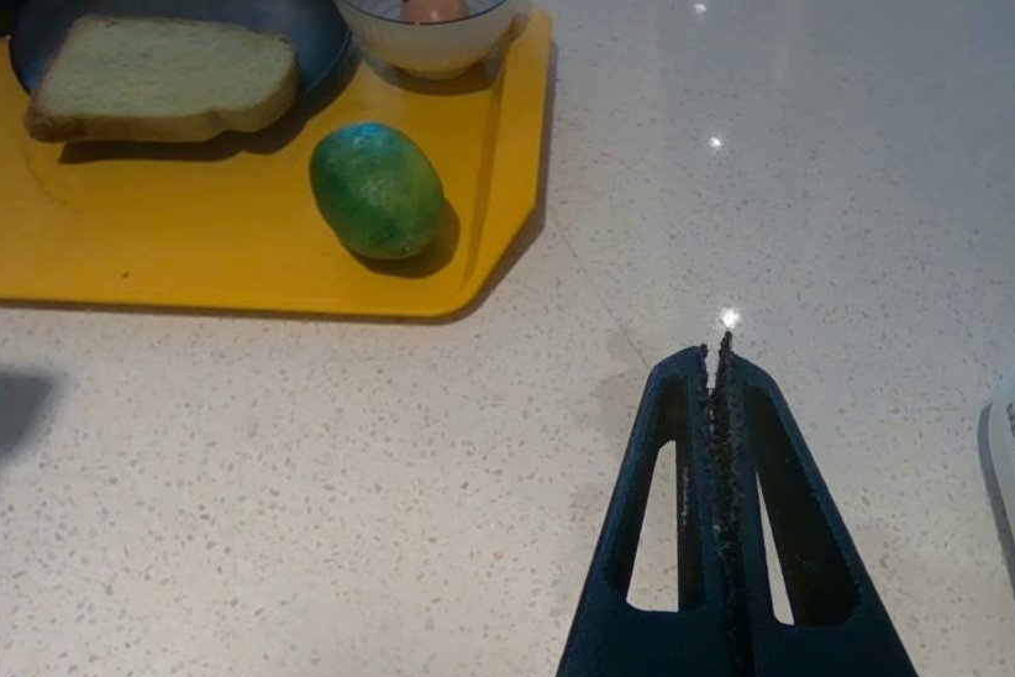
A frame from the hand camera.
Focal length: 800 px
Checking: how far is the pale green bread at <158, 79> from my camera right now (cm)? 44.9 centimetres
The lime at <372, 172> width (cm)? 5.8 centimetres
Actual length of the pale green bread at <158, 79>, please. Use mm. 137 millimetres
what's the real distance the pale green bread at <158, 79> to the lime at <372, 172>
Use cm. 16.8 centimetres
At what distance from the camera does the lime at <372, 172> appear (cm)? 38.9 centimetres
